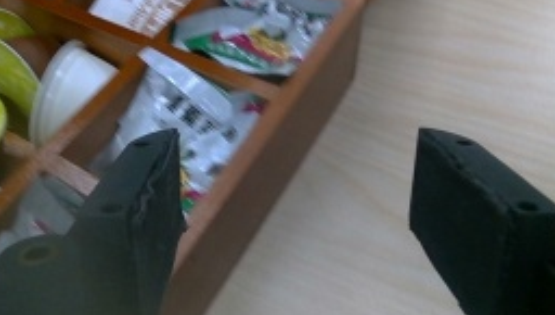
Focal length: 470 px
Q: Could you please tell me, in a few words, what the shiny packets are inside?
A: A divided wooden box
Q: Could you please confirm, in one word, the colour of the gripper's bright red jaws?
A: Black
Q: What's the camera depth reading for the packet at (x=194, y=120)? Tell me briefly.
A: That's 18.4 cm.
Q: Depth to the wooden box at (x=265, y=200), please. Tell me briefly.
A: The depth is 19.3 cm.
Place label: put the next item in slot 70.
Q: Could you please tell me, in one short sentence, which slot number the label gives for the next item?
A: The label says the next item goes in slot 70.
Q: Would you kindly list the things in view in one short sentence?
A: I can see a brown wooden box with compartments, shiny packets, a white cup-like item, lime-green round items, two dark gripper jaws and a pale wood-grain surface.
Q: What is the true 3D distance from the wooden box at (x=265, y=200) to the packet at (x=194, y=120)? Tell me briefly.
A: Approximately 4.3 cm.
